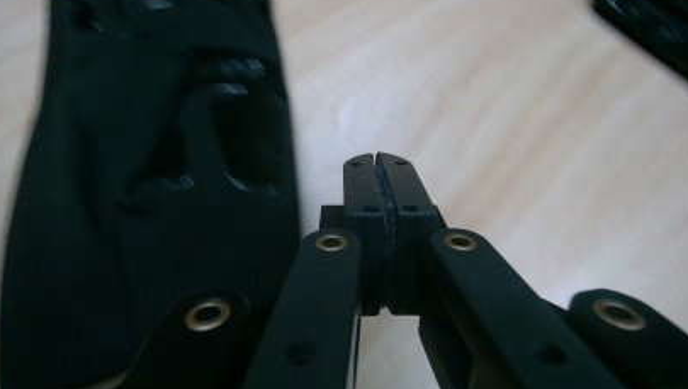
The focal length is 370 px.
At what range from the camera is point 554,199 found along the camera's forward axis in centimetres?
14.6

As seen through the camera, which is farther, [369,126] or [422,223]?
[369,126]

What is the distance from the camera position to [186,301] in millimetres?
65

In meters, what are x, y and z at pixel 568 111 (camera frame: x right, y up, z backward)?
(0.102, 0.038, -0.165)

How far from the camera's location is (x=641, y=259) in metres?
0.14

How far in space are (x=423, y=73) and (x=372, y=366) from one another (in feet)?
0.41

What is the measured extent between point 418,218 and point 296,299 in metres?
0.04

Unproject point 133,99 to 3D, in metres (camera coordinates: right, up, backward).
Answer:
(-0.079, 0.036, -0.139)

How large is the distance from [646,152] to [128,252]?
0.677 ft

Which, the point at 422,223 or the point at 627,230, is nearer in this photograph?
the point at 422,223

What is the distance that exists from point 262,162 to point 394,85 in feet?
0.24

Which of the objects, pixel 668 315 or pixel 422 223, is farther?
pixel 668 315

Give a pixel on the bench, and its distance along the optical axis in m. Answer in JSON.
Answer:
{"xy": [534, 116], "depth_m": 0.163}

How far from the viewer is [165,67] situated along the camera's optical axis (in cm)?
14.7

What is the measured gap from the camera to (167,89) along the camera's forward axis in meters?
0.14

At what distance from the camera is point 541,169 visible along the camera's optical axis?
0.499 ft

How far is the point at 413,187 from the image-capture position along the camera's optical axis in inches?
3.81

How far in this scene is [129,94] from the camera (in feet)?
0.46
